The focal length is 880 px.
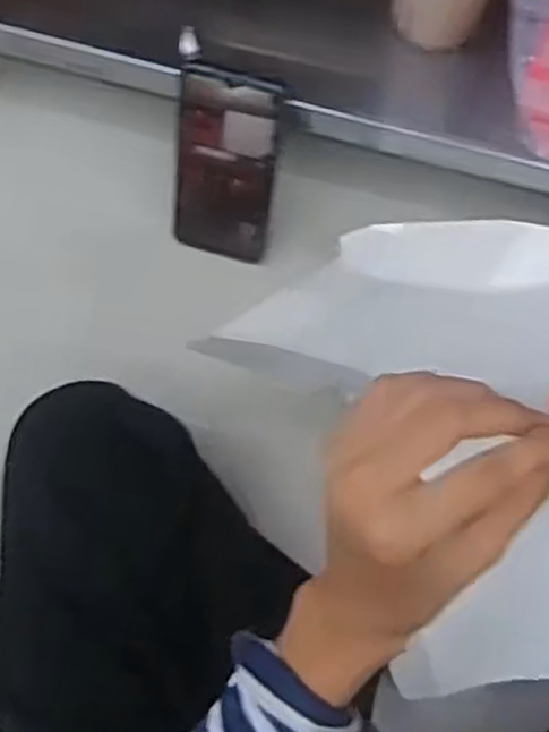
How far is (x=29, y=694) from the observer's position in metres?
0.543

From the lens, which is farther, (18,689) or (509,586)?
(509,586)

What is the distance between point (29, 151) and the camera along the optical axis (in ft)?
2.589

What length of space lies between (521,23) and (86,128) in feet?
1.343

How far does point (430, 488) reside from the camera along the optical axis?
29.3cm

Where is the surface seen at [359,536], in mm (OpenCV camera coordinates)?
(28, 55, 290)

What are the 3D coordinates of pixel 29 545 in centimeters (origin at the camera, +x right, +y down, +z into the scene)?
(-15.3, 11.2, 55.8)

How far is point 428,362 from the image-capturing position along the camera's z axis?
1.580 feet

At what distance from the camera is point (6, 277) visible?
0.788 m

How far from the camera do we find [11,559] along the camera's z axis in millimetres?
556

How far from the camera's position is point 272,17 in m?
0.751

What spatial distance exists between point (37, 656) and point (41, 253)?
380 mm

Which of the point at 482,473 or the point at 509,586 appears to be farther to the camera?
the point at 509,586

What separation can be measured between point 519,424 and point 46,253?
58.8cm

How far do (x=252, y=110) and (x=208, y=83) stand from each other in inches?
1.40

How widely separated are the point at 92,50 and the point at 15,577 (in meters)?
0.428

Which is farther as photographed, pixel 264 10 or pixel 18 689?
pixel 264 10

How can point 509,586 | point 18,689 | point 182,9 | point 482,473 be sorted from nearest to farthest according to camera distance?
point 482,473 < point 18,689 < point 509,586 < point 182,9

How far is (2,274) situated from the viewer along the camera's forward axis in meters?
0.789

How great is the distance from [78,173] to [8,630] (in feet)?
1.361

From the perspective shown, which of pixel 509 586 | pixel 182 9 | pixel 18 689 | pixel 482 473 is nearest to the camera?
pixel 482 473

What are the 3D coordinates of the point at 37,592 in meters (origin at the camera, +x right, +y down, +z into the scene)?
(-0.146, 0.139, 0.555)

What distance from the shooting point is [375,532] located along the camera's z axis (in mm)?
290
